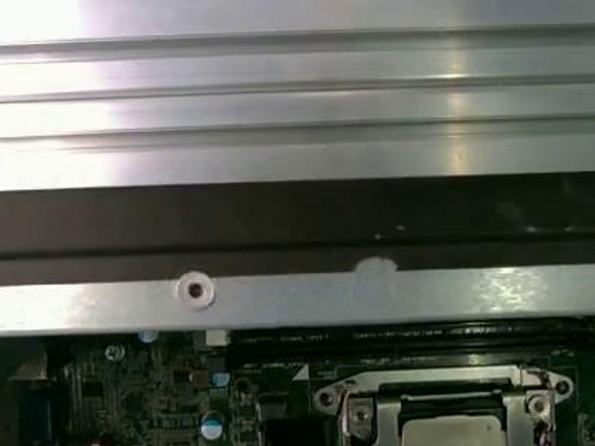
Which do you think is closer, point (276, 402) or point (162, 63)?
point (276, 402)

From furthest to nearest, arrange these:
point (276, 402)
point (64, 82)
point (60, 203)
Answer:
point (64, 82), point (276, 402), point (60, 203)

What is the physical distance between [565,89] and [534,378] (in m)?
0.13

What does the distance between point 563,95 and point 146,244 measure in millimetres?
250

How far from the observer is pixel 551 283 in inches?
2.91

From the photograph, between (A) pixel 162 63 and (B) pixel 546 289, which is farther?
(A) pixel 162 63

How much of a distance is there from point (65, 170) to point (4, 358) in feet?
0.39

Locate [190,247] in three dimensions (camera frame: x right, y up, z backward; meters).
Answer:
(-0.013, -0.003, -0.070)

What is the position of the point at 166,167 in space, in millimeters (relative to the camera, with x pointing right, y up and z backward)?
(-59, 25, -250)

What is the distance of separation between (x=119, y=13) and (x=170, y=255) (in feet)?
0.68

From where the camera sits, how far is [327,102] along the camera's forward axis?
25.6 centimetres

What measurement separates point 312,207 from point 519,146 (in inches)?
8.73

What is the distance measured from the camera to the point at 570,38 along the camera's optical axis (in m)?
0.26

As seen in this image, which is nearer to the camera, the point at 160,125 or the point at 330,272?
the point at 330,272

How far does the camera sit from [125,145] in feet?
0.81

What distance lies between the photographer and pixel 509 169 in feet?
0.87

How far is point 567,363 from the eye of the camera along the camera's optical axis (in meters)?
0.23

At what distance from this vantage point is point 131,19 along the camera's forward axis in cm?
24.2

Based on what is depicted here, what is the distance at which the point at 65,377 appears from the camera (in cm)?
21.2

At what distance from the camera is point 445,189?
0.235 ft

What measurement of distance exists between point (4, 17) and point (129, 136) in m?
0.07

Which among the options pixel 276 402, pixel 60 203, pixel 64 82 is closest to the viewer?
pixel 60 203

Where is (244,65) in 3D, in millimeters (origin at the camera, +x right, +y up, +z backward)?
(-24, 70, -250)
